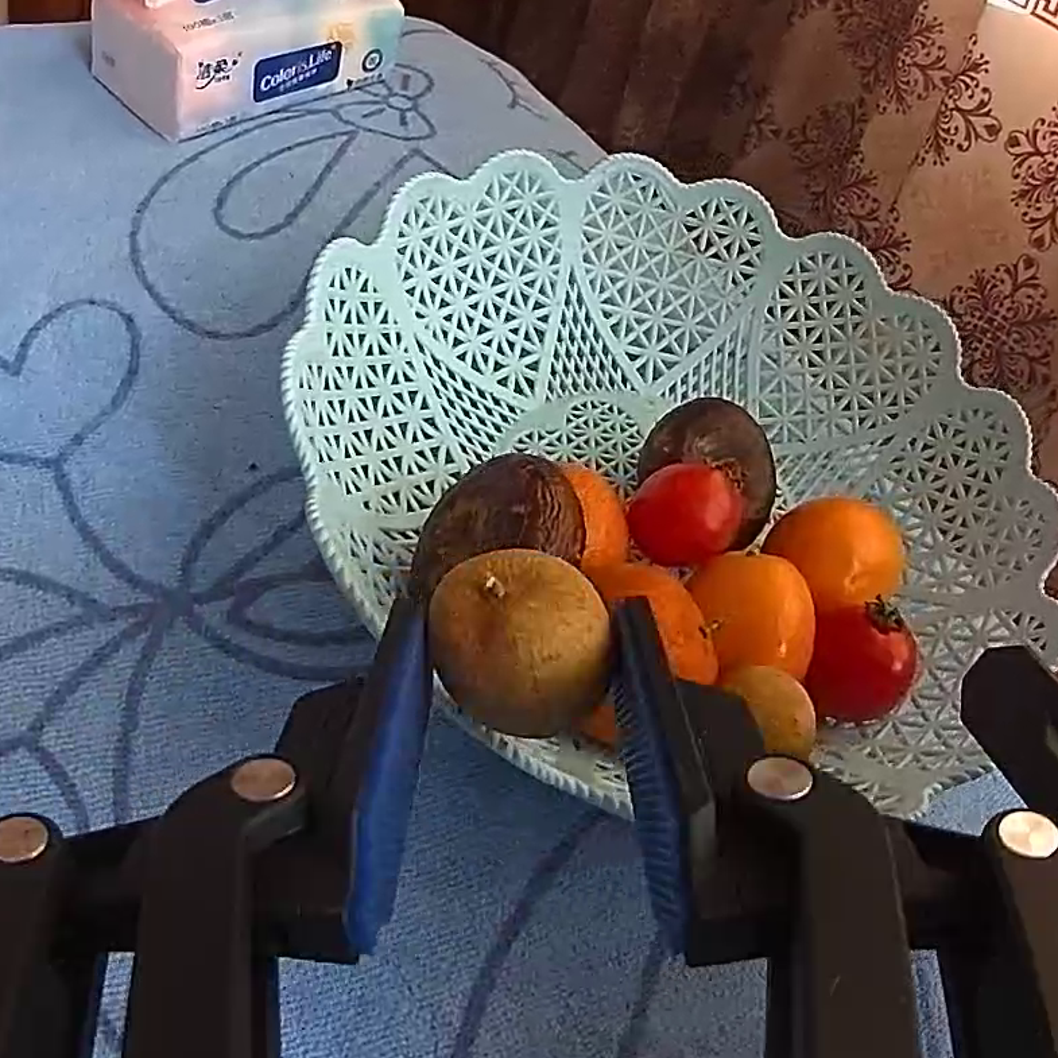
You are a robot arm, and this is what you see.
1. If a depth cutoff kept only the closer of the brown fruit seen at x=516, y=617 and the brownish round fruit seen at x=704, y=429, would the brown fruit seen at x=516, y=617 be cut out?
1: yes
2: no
2
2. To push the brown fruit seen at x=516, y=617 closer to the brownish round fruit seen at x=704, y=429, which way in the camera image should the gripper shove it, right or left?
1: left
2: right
2
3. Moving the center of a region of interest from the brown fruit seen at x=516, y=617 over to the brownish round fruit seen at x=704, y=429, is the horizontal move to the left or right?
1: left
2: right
2
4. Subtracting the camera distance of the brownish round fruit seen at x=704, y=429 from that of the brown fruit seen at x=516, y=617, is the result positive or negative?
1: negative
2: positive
1
